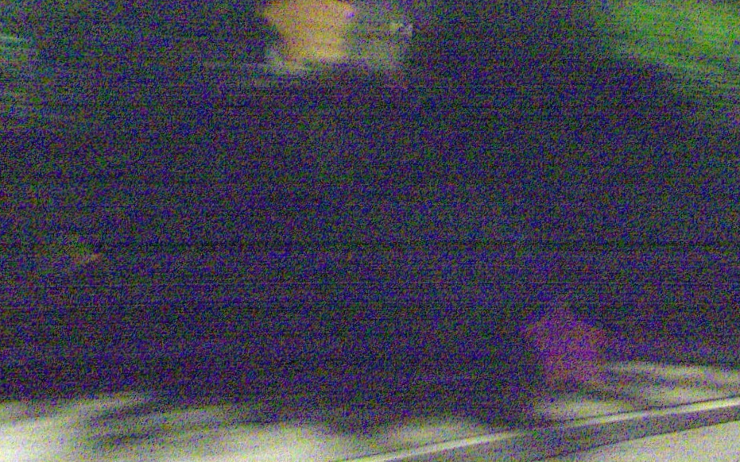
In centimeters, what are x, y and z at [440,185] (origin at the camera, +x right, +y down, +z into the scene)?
(57, -35, 623)

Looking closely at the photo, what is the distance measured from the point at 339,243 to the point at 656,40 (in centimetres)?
356

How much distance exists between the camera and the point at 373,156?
20.1ft

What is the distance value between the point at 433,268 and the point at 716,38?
3476 mm

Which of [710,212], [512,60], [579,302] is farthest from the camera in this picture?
[710,212]

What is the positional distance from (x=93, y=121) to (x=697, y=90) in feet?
17.3

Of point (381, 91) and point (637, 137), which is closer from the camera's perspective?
point (381, 91)

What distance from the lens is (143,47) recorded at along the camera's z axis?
16.7 feet

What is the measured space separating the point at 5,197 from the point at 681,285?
5.83 metres

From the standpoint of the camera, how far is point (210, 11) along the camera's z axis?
17.0 ft

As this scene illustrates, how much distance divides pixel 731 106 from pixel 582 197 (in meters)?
1.82

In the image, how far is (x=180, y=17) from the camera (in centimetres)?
510

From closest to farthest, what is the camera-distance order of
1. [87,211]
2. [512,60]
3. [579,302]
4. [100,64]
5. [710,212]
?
[100,64]
[87,211]
[512,60]
[579,302]
[710,212]

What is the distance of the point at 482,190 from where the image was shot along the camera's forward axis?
6434 mm

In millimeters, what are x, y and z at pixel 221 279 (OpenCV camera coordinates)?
(-1011, 319, 5647)

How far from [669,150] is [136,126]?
473 cm

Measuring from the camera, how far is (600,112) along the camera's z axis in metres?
6.82

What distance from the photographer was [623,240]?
704 cm

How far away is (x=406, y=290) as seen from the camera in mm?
6229

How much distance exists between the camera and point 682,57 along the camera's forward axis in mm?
6999

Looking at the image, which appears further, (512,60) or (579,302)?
(579,302)

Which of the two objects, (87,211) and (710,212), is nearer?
(87,211)

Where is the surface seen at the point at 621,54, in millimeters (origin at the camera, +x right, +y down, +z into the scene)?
(2215, -1491, 6582)
